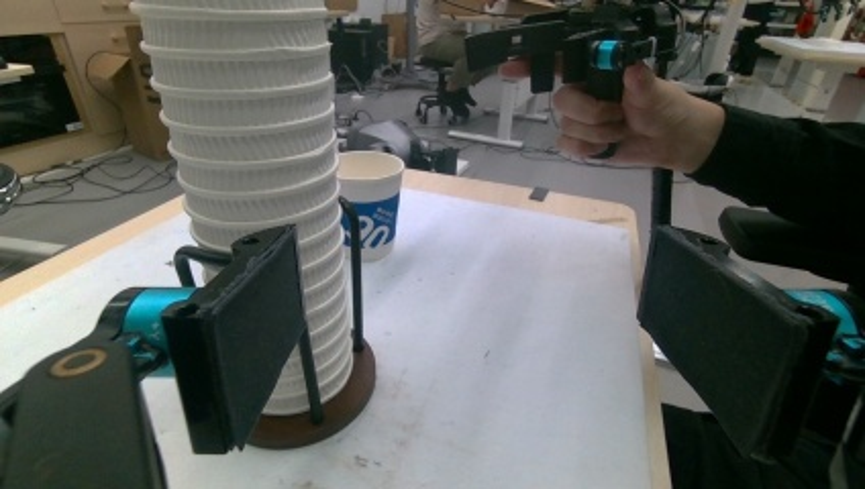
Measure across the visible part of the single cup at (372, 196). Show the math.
Actual size ≈ 11.0 cm
Endpoints: (372, 151), (372, 259)
Apparent size = 259 - 151 = 108 px
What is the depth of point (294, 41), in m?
0.181
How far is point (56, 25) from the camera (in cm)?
207.7
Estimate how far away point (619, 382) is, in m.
0.320
